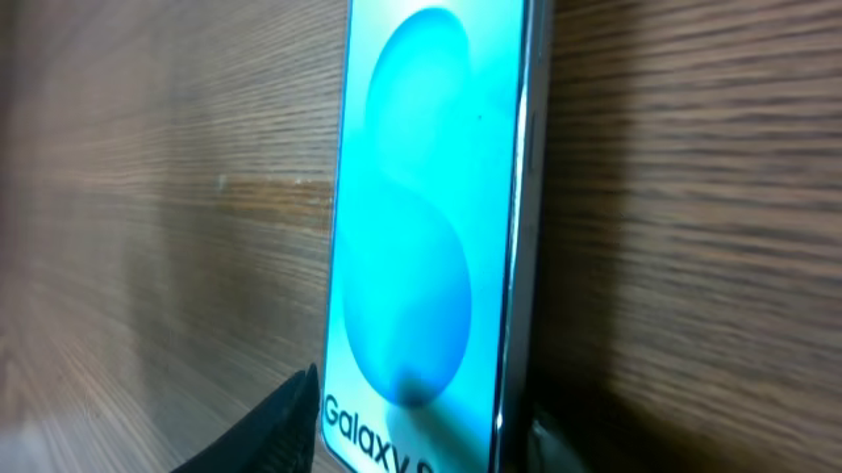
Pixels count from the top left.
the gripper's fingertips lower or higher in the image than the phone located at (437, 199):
lower
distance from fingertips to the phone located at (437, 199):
4.3 cm
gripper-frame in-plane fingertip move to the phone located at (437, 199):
right: 0.5 cm; up: 3.9 cm
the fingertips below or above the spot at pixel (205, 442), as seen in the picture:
above
